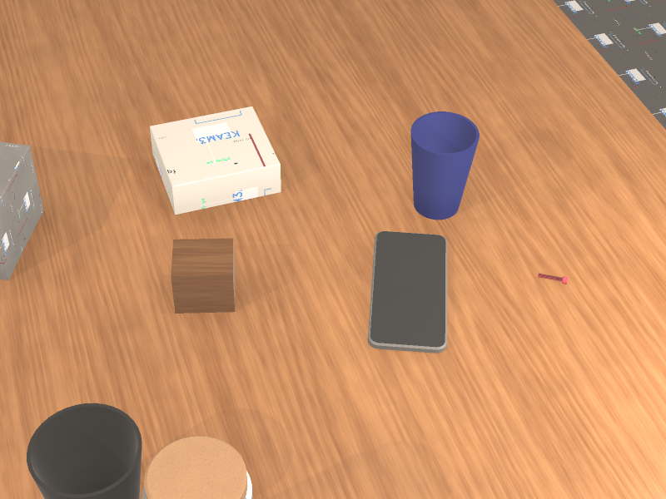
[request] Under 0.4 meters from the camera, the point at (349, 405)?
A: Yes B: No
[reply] B
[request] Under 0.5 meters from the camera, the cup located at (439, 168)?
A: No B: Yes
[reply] A
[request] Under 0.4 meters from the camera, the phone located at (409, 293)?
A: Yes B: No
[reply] B
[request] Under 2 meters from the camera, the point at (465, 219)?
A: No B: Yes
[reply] B
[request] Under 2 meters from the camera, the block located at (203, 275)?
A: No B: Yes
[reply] B
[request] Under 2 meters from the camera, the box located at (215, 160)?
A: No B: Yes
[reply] B
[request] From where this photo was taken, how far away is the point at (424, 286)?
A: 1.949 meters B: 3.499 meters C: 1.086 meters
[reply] C
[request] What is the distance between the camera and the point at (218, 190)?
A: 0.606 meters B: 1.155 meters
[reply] B
